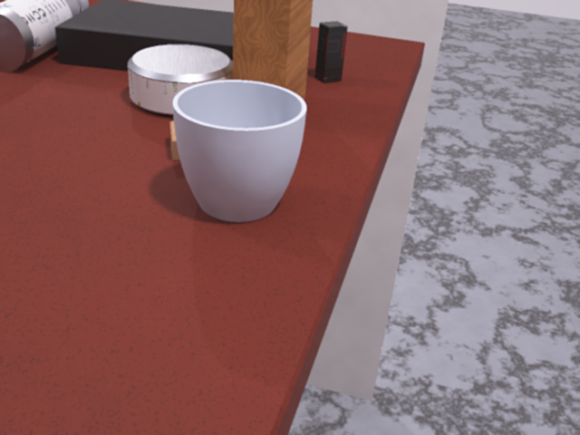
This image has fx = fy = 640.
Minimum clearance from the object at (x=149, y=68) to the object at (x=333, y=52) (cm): 9.3
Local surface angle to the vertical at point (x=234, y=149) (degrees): 3
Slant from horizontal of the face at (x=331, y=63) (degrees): 90
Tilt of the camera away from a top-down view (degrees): 59
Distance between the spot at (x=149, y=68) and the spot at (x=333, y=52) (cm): 17.4
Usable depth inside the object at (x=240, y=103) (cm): 5.9
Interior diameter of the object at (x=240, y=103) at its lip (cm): 7.1
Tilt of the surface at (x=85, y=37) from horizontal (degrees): 90
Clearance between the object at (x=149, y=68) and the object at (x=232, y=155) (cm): 9.4
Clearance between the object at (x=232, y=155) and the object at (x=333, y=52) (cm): 19.6
